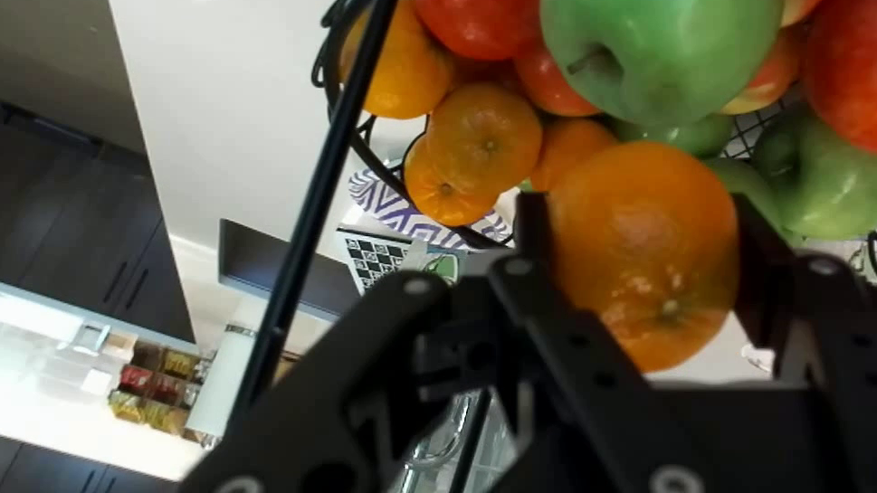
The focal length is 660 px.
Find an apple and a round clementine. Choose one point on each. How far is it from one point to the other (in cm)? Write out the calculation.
Apple: at (658, 1), depth ≈ 17.9 cm
Round clementine: at (642, 211), depth ≈ 14.7 cm
Difference in the image plane ≈ 5.6 cm
Depth difference = 17.9 − 14.7 = 3.2 cm
Straight-line distance = √(difference in the image plane² + depth difference²) = √(5.6² + 3.2²) = 6.4 cm
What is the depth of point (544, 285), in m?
0.120
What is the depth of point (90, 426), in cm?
392.8
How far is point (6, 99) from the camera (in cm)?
368.6
